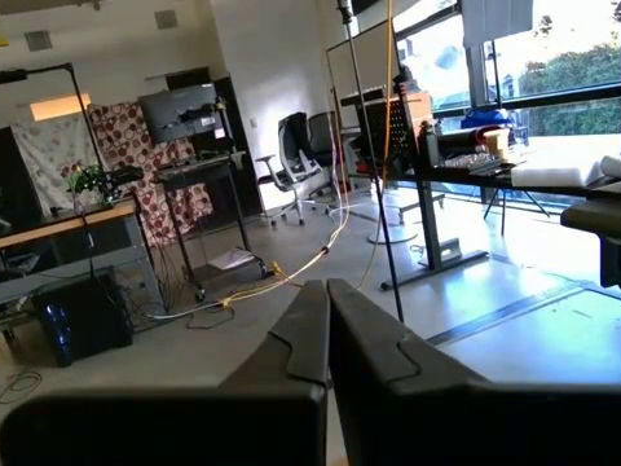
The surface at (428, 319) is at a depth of 2.18m.
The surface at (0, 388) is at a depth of 2.23m.
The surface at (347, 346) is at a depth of 0.08m.
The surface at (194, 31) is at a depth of 4.46m.
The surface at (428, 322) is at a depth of 2.14m.
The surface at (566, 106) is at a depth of 2.83m.
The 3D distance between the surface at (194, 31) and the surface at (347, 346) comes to 5.07m.
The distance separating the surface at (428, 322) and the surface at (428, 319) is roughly 0.04m.
